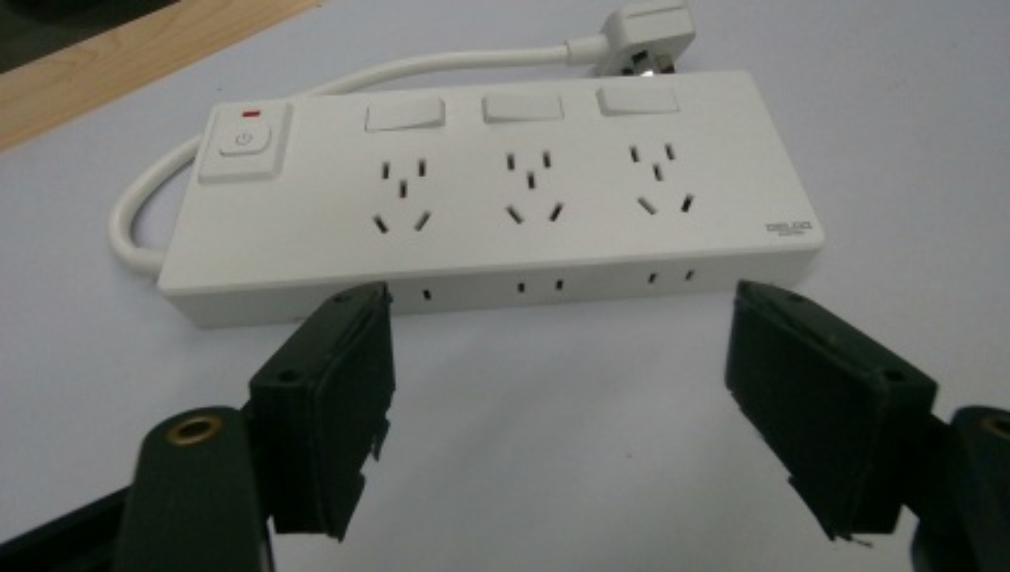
Input: What is the longest measurement of the power strip? Give it in cm. Number only.
Output: 21.0
